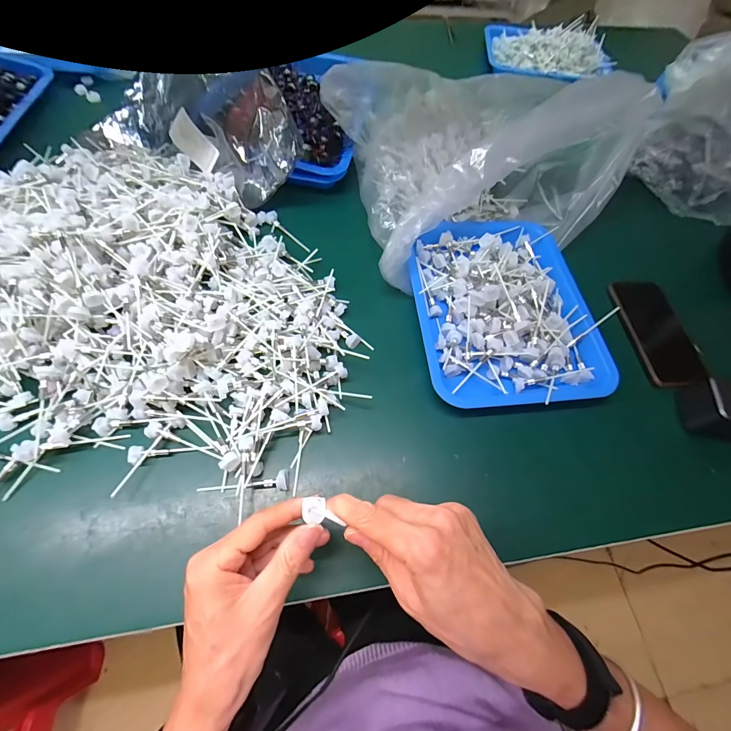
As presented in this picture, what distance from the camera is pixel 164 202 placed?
43.5cm

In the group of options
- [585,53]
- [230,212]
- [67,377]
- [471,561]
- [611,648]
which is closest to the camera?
[471,561]

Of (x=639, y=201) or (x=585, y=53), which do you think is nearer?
(x=639, y=201)

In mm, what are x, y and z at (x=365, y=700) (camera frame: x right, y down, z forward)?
(0, 312, 323)

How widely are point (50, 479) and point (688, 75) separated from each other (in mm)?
1086

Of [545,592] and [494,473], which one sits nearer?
[494,473]

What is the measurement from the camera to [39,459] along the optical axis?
0.347 metres

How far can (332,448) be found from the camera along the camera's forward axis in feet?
1.229

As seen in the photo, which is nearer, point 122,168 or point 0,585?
point 0,585

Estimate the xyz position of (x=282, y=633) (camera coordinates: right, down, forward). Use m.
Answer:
(-0.115, 0.372, 0.480)

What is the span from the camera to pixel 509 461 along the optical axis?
382 mm

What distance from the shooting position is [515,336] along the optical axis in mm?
407

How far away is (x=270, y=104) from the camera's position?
463mm

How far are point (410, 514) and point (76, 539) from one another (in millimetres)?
311

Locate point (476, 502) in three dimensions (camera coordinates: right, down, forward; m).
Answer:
(0.116, 0.143, 0.363)

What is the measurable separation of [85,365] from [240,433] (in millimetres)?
176

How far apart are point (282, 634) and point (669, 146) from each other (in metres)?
0.987

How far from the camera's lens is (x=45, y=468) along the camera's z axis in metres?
0.343

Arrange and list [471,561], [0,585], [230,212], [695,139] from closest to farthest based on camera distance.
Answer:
1. [471,561]
2. [0,585]
3. [230,212]
4. [695,139]

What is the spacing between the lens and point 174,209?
1.443 ft

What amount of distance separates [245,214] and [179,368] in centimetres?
26.8

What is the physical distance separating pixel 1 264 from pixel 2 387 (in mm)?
137

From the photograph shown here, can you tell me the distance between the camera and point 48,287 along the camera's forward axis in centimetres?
37.5
